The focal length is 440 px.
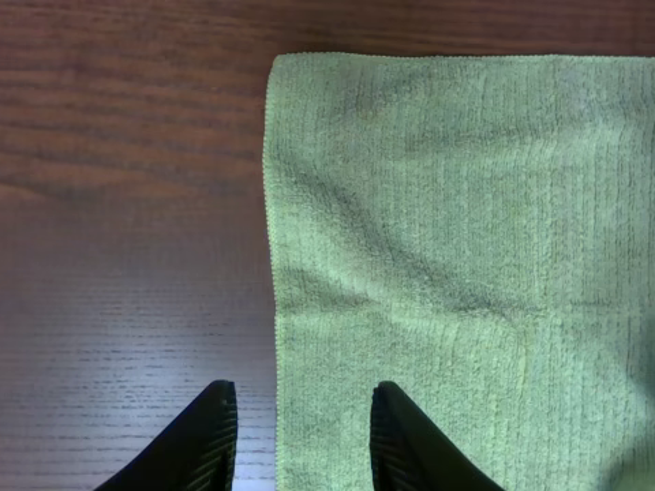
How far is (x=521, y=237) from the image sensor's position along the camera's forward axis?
0.277 metres

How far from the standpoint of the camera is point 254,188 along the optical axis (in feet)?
0.821

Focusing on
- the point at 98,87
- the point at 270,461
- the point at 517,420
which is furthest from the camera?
the point at 517,420

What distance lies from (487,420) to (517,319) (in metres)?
0.066

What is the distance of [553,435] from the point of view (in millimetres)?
289

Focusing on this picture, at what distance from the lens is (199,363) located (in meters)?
0.252

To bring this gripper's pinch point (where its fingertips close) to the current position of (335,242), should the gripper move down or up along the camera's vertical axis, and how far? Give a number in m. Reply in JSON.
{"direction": "up", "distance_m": 0.036}

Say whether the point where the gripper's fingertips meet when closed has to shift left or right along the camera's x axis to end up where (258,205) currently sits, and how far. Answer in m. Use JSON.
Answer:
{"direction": "left", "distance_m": 0.033}

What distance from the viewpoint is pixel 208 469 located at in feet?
0.249

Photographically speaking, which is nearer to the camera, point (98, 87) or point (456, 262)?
point (98, 87)

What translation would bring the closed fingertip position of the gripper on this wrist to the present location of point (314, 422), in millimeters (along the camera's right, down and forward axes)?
(-1, 72, 170)

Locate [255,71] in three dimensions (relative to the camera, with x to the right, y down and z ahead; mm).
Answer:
(-40, -98, 246)

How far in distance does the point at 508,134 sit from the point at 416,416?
0.236 meters

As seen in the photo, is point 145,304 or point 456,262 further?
point 456,262

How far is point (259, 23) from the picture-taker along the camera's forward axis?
245 millimetres

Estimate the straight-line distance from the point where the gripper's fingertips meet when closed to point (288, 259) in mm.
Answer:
164

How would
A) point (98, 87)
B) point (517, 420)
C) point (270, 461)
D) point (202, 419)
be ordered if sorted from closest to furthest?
1. point (202, 419)
2. point (98, 87)
3. point (270, 461)
4. point (517, 420)

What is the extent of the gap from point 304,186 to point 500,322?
146 mm

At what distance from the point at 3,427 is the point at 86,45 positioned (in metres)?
0.218

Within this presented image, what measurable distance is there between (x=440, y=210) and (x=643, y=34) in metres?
0.167

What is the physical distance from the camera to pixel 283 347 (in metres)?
0.259

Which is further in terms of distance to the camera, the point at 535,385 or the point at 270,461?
the point at 535,385

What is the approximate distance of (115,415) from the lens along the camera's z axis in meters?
0.246

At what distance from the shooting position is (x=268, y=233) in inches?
9.97

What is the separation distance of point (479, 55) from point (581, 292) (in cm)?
15.9

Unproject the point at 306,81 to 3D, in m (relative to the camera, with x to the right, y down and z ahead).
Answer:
(-0.012, -0.093, 0.250)

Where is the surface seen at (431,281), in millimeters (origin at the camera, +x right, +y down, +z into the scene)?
(62, 22, 270)
